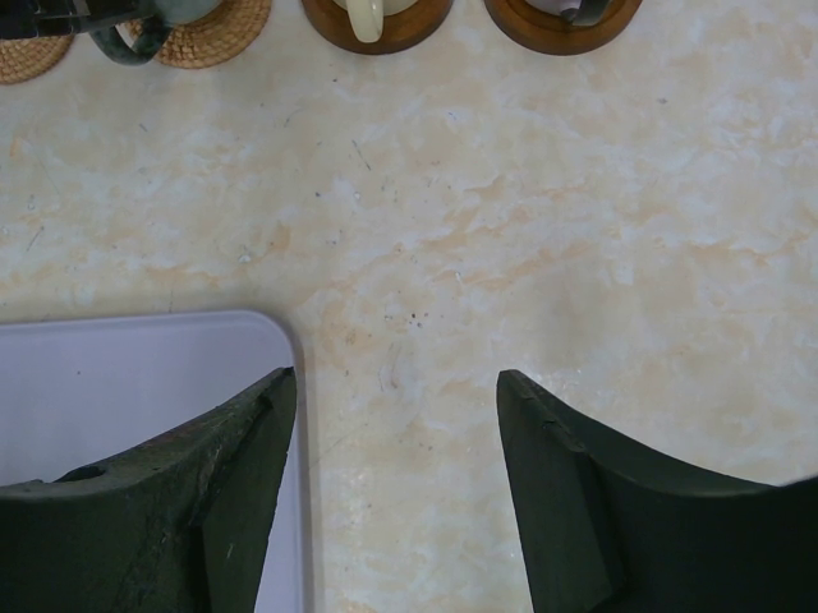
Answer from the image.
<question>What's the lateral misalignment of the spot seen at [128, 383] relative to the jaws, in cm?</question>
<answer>17.4 to the left</answer>
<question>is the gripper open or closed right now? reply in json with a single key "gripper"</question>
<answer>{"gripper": "open"}</answer>
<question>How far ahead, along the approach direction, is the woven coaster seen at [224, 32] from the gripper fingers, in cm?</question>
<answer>28.7</answer>
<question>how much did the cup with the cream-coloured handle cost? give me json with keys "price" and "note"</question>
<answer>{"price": null, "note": "can't tell the price from a photo"}</answer>
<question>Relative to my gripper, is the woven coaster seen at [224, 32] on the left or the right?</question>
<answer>left</answer>
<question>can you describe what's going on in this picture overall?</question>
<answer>it's a view looking down at a beige, marble-patterned surface, with two dark gripper fingers reaching in from the bottom. a pale lavender-grey, flat item with a rounded corner sits at the lower left. along the top edge there are some cups with handles, partly cut off, sitting on round woven and brown coasters.</answer>
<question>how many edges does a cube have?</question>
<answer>twelve edges</answer>
